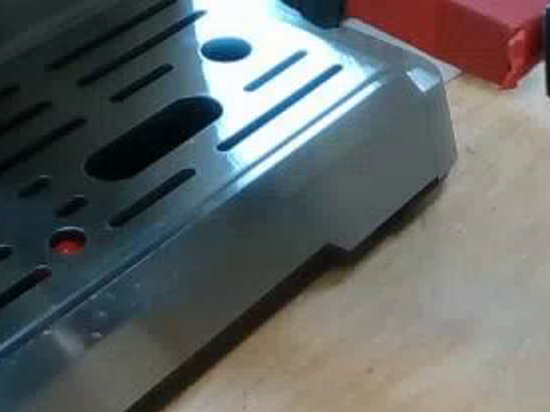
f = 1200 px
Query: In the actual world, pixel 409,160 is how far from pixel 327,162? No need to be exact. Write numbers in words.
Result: two inches
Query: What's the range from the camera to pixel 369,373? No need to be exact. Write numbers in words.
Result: fifteen inches
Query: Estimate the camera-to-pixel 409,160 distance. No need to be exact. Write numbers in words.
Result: seventeen inches
